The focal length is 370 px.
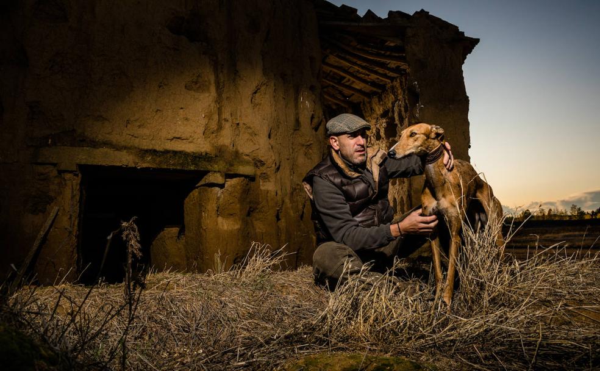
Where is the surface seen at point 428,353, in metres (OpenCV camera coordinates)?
(0.64, 0.84, 1.86)

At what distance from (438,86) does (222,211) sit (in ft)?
12.5

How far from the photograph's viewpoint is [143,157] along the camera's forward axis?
3.38 m

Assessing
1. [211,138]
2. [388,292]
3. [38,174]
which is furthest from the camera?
[211,138]

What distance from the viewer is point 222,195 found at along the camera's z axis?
12.4ft

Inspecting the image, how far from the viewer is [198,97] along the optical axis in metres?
3.76

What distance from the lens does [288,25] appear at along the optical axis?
4602mm

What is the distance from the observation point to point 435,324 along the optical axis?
2.01 meters

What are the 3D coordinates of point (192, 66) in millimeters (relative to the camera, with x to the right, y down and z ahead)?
(-1075, -1191, 3752)

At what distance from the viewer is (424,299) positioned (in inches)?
104

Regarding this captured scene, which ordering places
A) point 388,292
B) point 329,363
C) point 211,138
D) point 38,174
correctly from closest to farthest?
1. point 329,363
2. point 388,292
3. point 38,174
4. point 211,138

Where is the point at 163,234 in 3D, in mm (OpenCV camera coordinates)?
(-1615, 572, 4406)

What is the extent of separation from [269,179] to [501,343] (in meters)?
2.74

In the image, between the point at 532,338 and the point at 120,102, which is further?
the point at 120,102

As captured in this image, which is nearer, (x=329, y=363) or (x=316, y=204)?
(x=329, y=363)

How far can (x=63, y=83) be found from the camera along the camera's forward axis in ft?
10.4

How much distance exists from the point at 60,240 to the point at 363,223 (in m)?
2.53

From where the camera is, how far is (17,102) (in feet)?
9.93

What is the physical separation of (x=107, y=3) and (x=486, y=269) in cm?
380

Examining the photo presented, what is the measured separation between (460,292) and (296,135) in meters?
2.65

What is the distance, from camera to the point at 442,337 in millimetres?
1972

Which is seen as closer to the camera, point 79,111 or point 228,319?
point 228,319

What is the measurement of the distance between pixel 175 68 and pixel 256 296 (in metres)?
2.32
